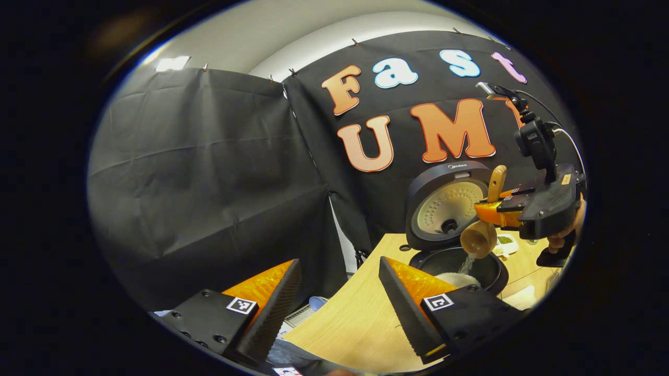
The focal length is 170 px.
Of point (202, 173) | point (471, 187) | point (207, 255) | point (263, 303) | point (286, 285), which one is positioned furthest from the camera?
point (202, 173)

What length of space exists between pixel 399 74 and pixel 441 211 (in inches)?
31.25

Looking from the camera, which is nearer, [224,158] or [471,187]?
[471,187]

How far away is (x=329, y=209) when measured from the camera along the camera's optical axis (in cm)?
113.7

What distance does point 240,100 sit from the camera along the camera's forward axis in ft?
2.259

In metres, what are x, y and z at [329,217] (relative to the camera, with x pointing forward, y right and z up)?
(1.128, -0.025, -0.218)

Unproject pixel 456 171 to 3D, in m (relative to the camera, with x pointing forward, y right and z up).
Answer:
(0.237, 0.218, 0.036)

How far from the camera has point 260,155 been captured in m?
0.752

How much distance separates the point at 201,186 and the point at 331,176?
2.523 ft

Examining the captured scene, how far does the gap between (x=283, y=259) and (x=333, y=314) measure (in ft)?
1.442

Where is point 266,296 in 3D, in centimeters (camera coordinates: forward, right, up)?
(7.2, -3.8, -7.1)

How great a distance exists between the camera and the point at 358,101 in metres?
0.798

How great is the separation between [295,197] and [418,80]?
3.144ft

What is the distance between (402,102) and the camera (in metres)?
0.658

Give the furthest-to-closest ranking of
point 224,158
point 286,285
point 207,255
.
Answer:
point 224,158 → point 207,255 → point 286,285

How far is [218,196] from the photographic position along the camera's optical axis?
529 millimetres

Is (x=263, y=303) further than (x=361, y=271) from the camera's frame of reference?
No

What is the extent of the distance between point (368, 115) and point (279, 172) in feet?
1.899

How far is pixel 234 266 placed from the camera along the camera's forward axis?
19.91 inches

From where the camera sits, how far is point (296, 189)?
2.999ft

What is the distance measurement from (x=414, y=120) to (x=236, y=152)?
827 mm

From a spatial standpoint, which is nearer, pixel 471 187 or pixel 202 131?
pixel 471 187

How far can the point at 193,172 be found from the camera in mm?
453
